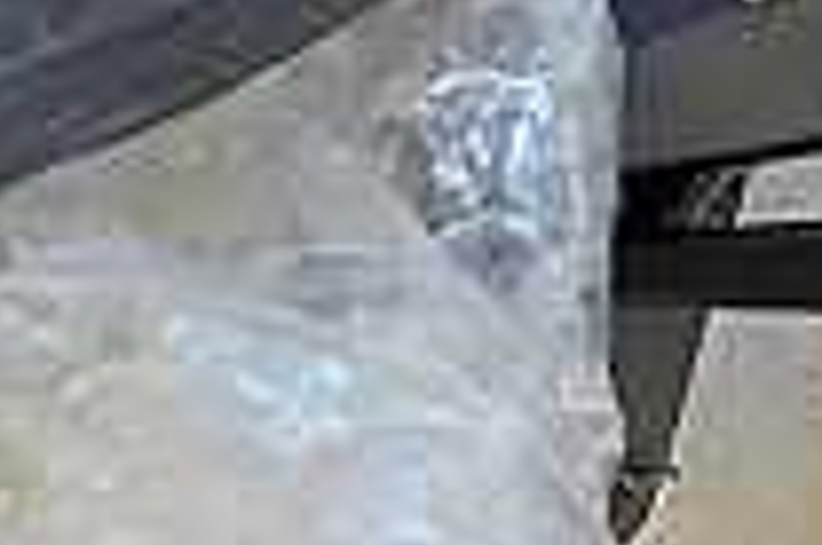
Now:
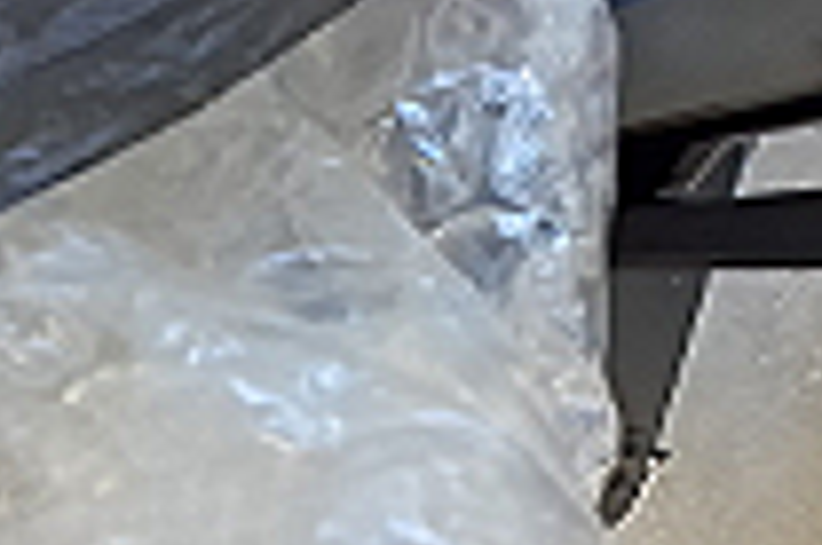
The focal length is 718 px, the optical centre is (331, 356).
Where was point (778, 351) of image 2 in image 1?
[786, 361]
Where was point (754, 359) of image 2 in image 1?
[762, 368]
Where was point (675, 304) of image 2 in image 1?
[683, 319]
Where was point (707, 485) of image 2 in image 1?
[715, 500]
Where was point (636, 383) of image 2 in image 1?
[644, 402]
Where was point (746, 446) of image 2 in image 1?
[754, 457]
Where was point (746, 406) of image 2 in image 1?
[754, 417]
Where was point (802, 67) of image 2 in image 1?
[811, 113]
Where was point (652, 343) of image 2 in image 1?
[659, 364]
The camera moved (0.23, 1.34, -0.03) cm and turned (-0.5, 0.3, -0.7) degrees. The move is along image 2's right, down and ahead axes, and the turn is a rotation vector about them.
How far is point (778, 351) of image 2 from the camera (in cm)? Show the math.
In image 1: (786, 361)
Lens distortion: small
Corrected for the turn = (786, 361) rotated by (0.5, -0.3, 0.7) degrees = (781, 360)
Shift in y = 360 - 351 = 9 px, too small to triangulate
Depth by eye: about 104.4 cm
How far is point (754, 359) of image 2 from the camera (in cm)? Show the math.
In image 1: (762, 368)
Lens distortion: small
Corrected for the turn = (762, 368) rotated by (0.5, -0.3, 0.7) degrees = (757, 367)
Shift in y = 367 - 359 = 8 px, too small to triangulate
Depth by eye: about 102.9 cm
